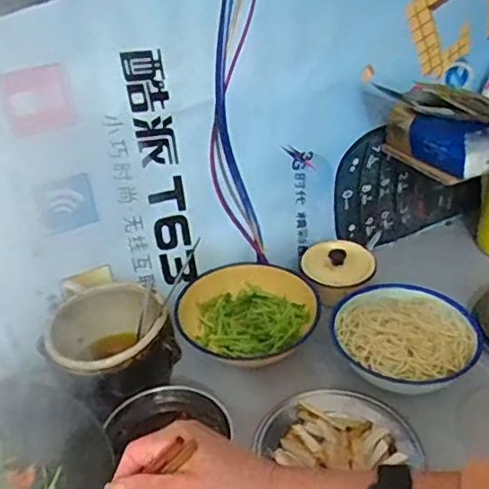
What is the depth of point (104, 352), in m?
0.65
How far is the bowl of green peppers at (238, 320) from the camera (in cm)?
80.0
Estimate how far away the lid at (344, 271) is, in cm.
87.4
